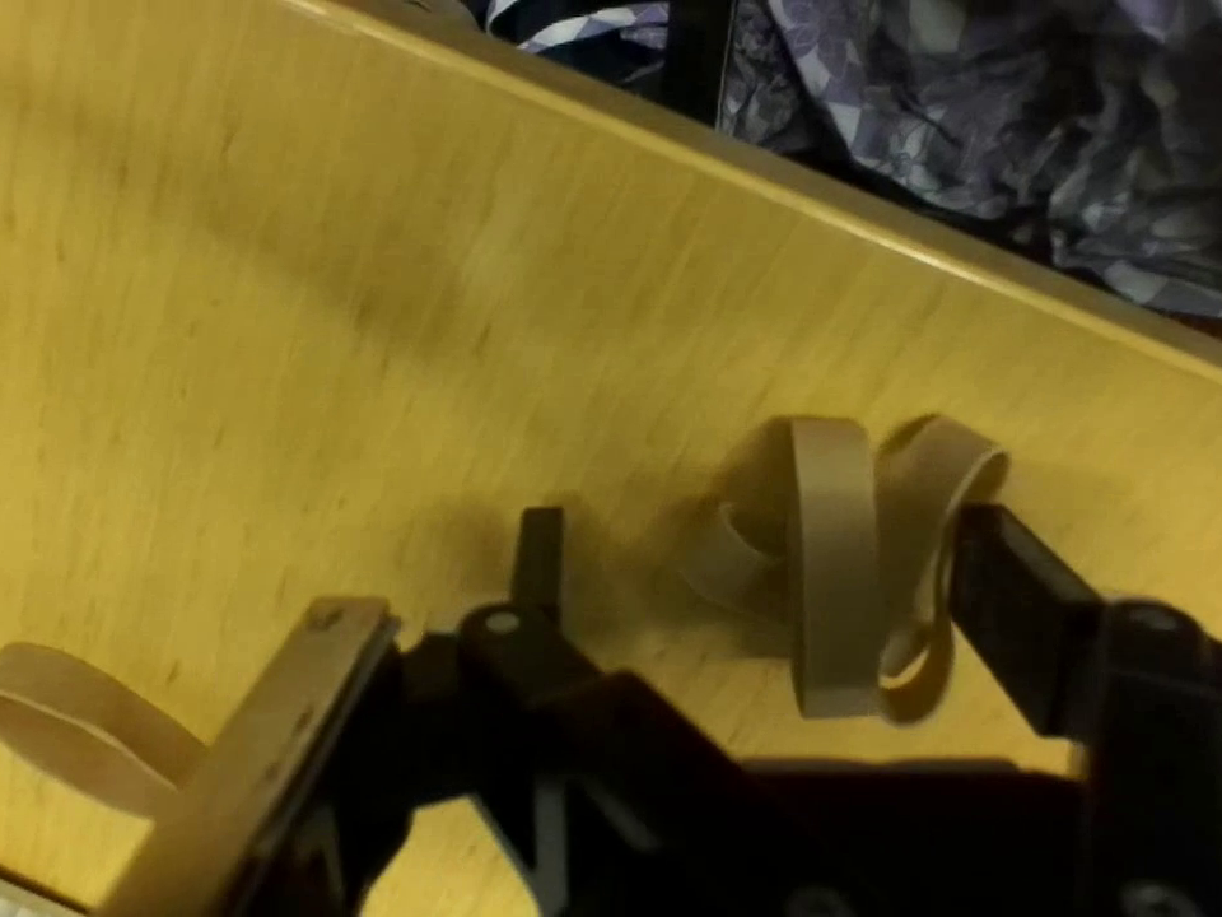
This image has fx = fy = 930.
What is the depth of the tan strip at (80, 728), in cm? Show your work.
Physical size ≈ 2.6 cm
Opposite edges: (50, 775), (113, 679)
Apparent size = √((113 - 50)² + (775 - 679)²) = 115 px
Depth = focal length · physical size / apparent size = 930 · 2.6 / 115 = 21.0 cm
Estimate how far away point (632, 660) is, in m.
0.196
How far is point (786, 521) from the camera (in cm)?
17.7
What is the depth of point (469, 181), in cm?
14.7
